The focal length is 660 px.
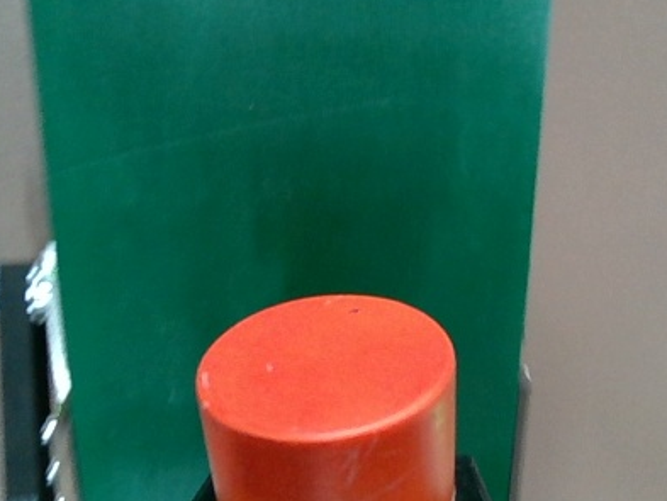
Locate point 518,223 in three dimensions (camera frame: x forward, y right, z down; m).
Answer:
(0.210, 0.060, -0.009)

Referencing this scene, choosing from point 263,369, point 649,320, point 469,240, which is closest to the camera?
point 263,369

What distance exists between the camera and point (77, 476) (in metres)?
0.213

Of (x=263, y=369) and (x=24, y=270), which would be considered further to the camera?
(x=24, y=270)

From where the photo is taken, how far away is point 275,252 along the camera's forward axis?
0.202m

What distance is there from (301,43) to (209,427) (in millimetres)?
117

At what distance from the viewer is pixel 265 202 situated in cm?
19.7

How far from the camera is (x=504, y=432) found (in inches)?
9.19

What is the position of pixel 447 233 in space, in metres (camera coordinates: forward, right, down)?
(0.208, 0.036, -0.005)

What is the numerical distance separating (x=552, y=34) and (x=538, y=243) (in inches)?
3.67

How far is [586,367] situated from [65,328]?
0.243m

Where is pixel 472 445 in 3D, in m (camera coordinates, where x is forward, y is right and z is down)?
(0.234, 0.050, 0.070)

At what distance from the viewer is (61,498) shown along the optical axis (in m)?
0.219

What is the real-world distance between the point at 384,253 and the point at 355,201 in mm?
20

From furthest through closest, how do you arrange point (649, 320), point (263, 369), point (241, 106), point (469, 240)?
point (649, 320), point (469, 240), point (241, 106), point (263, 369)

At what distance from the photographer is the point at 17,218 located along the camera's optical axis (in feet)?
0.833

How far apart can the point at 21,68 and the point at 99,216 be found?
0.087 meters

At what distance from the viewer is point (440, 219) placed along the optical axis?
206mm

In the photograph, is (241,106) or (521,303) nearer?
(241,106)

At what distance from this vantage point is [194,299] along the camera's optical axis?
0.202 meters

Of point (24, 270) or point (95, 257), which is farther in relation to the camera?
point (24, 270)

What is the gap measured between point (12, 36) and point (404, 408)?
0.209 m

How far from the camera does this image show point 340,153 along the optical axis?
19.6 centimetres
